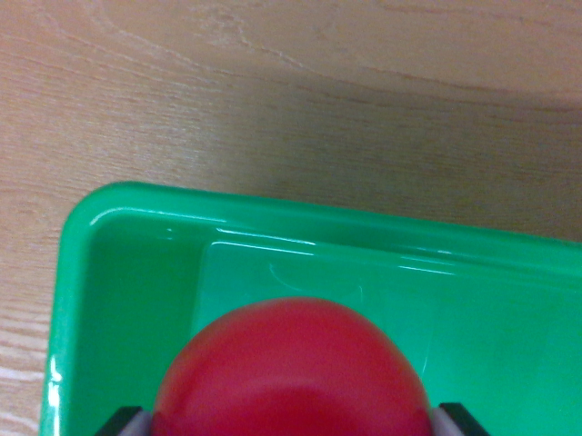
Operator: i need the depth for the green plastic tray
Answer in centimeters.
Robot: 33.4 centimeters.
